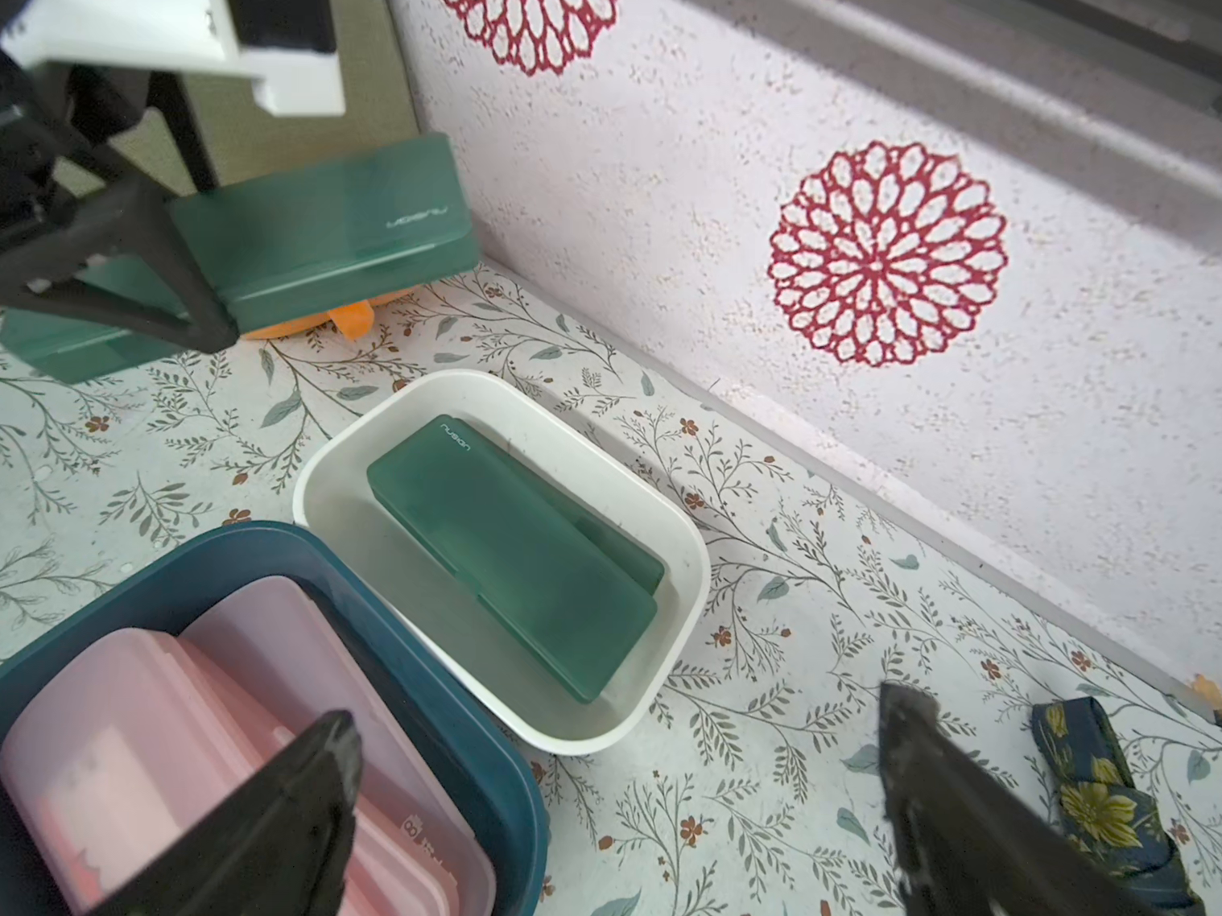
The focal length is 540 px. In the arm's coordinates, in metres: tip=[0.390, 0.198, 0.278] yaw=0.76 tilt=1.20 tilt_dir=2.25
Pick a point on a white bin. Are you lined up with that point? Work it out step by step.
White bin: at (349, 525)
Going straight down, the gripper lands at: (534, 863)
Offset right in the picture ≈ -0.142 m
Offset up in the picture ≈ 0.177 m
Picture right, in the arm's axes = (cos(yaw), sin(yaw)) = (cos(0.76), sin(0.76)) = (0.725, 0.689)
Picture up, in the arm's axes = (-sin(yaw), cos(yaw)) = (-0.689, 0.725)
Move = offset right × picture right + offset up × picture up = -0.142 × (0.725, 0.689) + 0.177 × (-0.689, 0.725) = (-0.225, 0.030) m
Target = tip + move = (0.390, 0.198) + (-0.225, 0.030) = (0.165, 0.228) m
Length of the move = √((-0.225)² + 0.030²) = 0.227 m
Lined up (within 0.02 m)? 0.227 ≥ 0.02, so no
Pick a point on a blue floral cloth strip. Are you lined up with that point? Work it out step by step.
Blue floral cloth strip: at (1112, 823)
Going straight down, the gripper lands at: (534, 863)
Offset right in the picture ≈ 0.356 m
Offset up in the picture ≈ 0.033 m
Picture right, in the arm's axes = (cos(yaw), sin(yaw)) = (cos(0.76), sin(0.76)) = (0.725, 0.689)
Picture up, in the arm's axes = (-sin(yaw), cos(yaw)) = (-0.689, 0.725)
Move = offset right × picture right + offset up × picture up = 0.356 × (0.725, 0.689) + 0.033 × (-0.689, 0.725) = (0.235, 0.269) m
Target = tip + move = (0.390, 0.198) + (0.235, 0.269) = (0.625, 0.467) m
Length of the move = √(0.235² + 0.269²) = 0.357 m
Lined up (within 0.02 m)? 0.357 ≥ 0.02, so no
